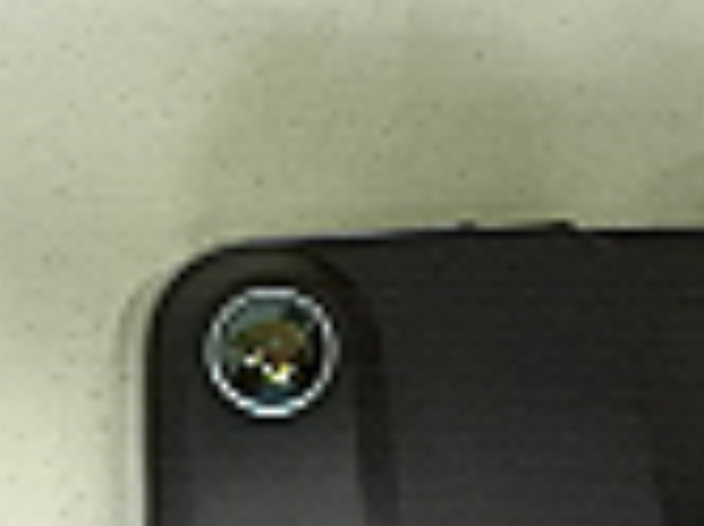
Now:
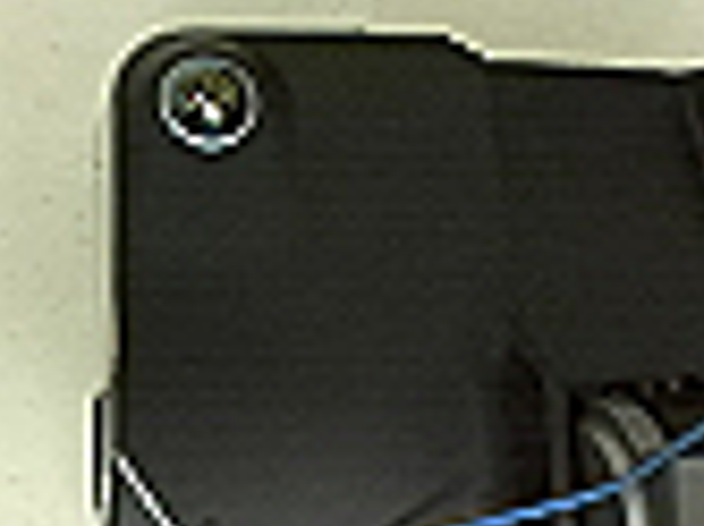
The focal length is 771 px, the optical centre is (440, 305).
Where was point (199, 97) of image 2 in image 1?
[260, 353]
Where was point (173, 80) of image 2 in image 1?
[225, 328]
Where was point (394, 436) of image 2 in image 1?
out of view
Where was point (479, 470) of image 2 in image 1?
out of view
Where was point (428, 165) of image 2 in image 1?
[553, 407]
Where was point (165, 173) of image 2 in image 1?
[214, 452]
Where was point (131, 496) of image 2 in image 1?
out of view
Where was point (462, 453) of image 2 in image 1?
out of view
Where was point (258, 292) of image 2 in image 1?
out of view
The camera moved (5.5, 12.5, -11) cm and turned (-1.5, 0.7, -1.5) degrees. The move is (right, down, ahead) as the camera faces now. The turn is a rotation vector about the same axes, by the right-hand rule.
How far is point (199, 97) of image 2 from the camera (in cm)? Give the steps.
In image 1: (260, 353)
Lens distortion: small
With the camera's turn undone = (260, 353) rotated by (1.5, -0.7, 1.5) degrees = (249, 328)
Shift in y = 328 - 97 = 231 px
Pixels from centre = 328 - 305 = 23 px
Depth = (focal length * move down - pixels from centre * move ahead) / shift = (771 * 12.5 - 23 * (-11)) / 231 = (9637.5 - (-253)) / 231 = 9890.5 / 231 = 42.8 cm
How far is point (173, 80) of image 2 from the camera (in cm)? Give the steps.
In image 1: (225, 328)
Lens distortion: small
With the camera's turn undone = (225, 328) rotated by (1.5, -0.7, 1.5) degrees = (215, 302)
Shift in y = 302 - 80 = 222 px
Pixels from centre = 302 - 305 = -3 px
Depth = (focal length * move down - pixels from centre * move ahead) / shift = (771 * 12.5 - (-3) * (-11)) / 222 = (9637.5 - 33) / 222 = 9604.5 / 222 = 43.3 cm
